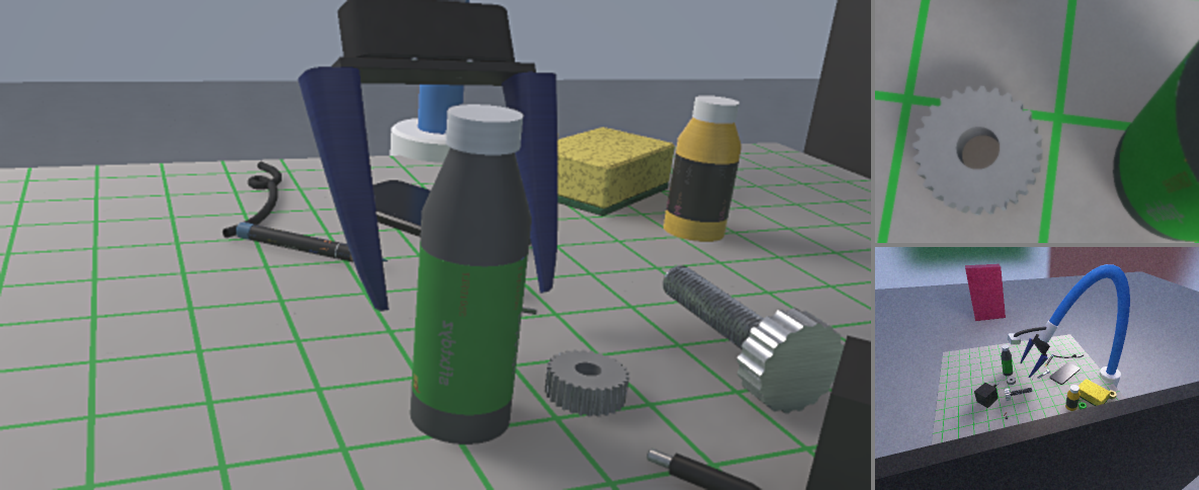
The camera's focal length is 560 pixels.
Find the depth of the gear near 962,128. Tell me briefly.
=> It's 0.171 m away.
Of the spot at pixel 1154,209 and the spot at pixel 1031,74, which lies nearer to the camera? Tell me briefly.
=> It looks like the spot at pixel 1154,209 is nearer.
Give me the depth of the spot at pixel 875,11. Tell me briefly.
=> 0.194 m from the camera.
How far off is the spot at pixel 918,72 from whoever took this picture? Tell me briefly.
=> It's roughly 0.190 m from the lens.
